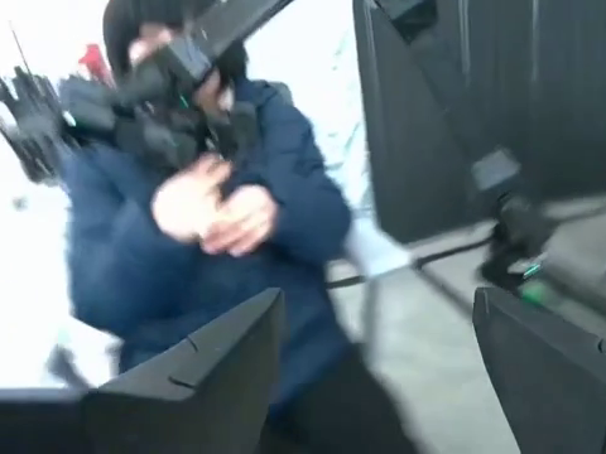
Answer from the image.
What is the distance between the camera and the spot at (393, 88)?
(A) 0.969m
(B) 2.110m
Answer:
(B) 2.110m
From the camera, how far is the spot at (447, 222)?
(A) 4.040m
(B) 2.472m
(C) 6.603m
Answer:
(B) 2.472m
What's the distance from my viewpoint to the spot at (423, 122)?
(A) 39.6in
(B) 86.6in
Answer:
(B) 86.6in
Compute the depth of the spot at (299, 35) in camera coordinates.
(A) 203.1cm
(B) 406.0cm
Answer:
(A) 203.1cm
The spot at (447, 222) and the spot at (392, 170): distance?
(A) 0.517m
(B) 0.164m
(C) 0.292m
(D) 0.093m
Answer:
(A) 0.517m
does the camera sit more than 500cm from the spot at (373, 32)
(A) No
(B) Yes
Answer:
(A) No
